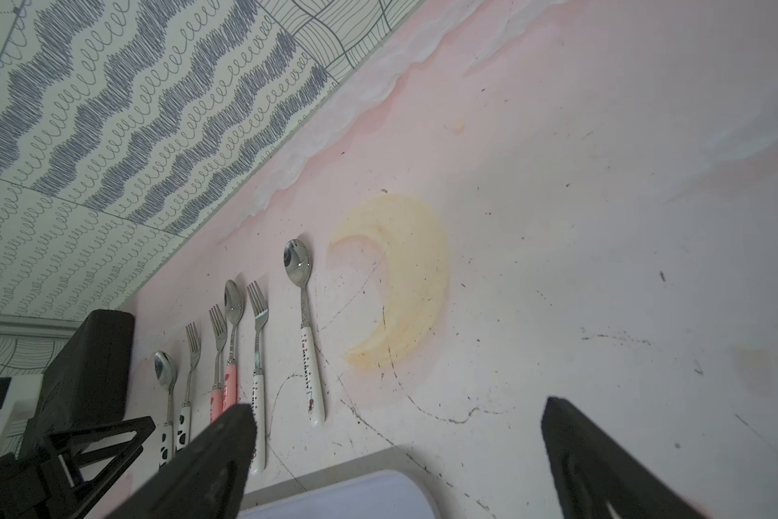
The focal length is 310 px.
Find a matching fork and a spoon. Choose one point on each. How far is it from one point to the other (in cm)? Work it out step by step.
Matching fork: at (260, 306), depth: about 37.8 cm
Spoon: at (297, 259), depth: about 34.2 cm
Difference across the image: about 7.8 cm
Depth difference = 37.8 - 34.2 = 3.6 cm
Straight-line distance = sqrt(difference across the image^2 + depth difference^2) = sqrt(7.8^2 + 3.6^2) = 8.6 cm
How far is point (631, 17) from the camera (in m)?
0.228
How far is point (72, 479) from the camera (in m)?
0.277
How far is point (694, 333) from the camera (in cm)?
15.9
